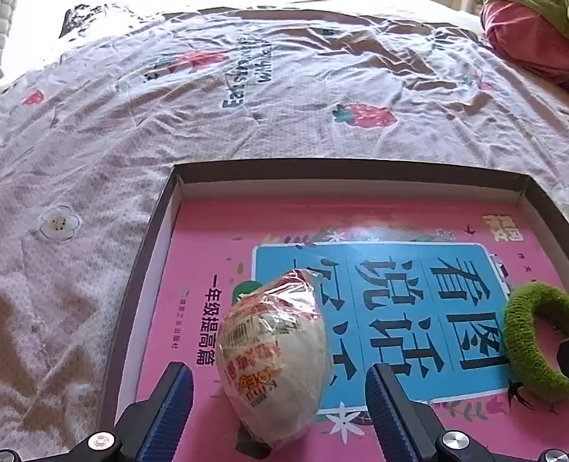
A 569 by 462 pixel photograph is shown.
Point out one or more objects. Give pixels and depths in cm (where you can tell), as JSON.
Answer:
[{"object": "shallow dark-rimmed box", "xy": [148, 273], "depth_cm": 20.1}, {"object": "ring", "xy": [543, 343]}, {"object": "wrapped egg-shaped snack packet", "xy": [274, 364], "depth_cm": 12.5}]

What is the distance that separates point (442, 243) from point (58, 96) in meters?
0.506

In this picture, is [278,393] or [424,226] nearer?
[278,393]

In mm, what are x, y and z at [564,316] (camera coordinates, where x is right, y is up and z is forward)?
(181, -48, 177)

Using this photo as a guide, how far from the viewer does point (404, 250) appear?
9.29 inches

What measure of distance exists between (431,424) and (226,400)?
0.370ft

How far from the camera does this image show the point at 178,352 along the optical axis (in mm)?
179

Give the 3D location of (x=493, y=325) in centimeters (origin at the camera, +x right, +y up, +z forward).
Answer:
(13.0, -5.5, 19.1)

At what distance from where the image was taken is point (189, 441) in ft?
0.472

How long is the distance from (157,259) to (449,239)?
0.203 metres

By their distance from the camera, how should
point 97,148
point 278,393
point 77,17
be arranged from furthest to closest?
point 77,17 → point 97,148 → point 278,393

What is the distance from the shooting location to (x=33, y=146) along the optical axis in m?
0.325

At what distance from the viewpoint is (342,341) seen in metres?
0.185

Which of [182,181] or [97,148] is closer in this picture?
[182,181]

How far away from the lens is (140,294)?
0.611 ft

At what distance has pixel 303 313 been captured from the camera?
0.470ft

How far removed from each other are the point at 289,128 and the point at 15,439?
1.137 ft

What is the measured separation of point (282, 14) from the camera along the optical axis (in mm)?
679
